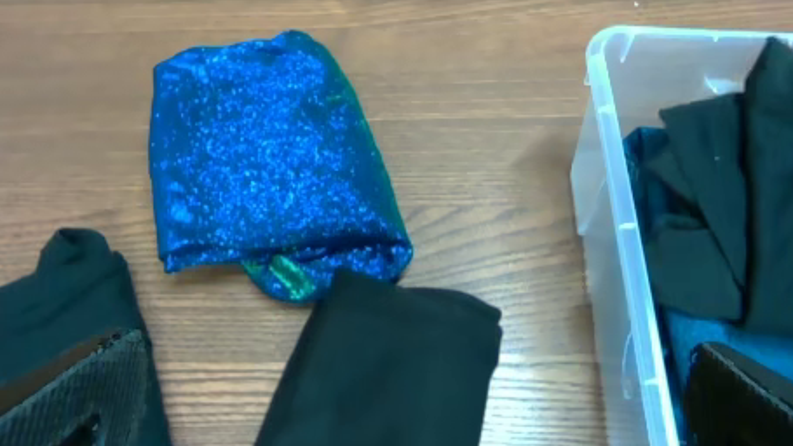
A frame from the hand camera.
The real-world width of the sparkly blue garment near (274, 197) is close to 7 in.
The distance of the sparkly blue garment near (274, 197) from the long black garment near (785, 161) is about 13 in.
